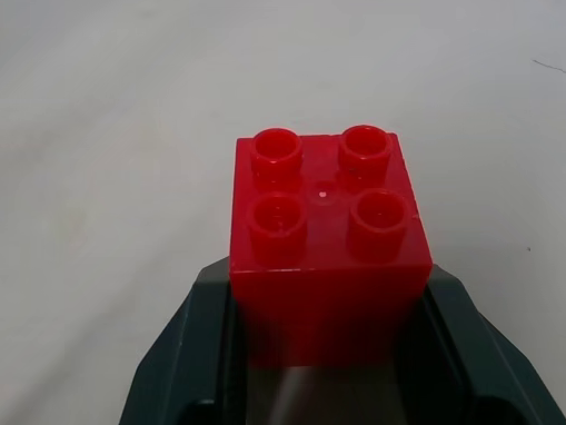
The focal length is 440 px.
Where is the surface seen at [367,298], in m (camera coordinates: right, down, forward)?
(0.013, 0.014, 0.070)

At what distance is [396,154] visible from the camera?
0.270ft

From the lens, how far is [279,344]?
3.08 inches

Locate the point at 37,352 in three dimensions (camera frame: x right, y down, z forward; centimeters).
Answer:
(-5.4, 3.1, 9.4)

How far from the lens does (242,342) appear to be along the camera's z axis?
7.4cm

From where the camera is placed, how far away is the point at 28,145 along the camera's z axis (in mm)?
142

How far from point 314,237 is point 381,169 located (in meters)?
0.019

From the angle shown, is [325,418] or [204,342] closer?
[204,342]

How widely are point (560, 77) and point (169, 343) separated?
16.3 centimetres

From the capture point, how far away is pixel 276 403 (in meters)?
0.086

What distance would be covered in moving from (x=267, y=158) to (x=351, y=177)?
0.050ft

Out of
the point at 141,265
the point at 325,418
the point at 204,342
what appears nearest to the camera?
the point at 204,342

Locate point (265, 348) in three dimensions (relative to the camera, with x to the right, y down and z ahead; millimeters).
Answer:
(-3, 25, 79)

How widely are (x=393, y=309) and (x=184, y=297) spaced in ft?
0.164

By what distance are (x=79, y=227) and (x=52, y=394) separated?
0.045m

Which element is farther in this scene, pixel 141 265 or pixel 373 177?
pixel 141 265

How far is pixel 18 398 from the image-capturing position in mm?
88

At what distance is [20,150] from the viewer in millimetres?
140

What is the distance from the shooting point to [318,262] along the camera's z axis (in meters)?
0.066

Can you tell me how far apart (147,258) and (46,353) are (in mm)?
30

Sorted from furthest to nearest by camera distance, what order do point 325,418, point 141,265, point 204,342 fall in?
point 141,265 > point 325,418 > point 204,342

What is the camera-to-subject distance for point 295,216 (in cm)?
6.9

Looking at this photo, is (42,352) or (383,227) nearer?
(383,227)
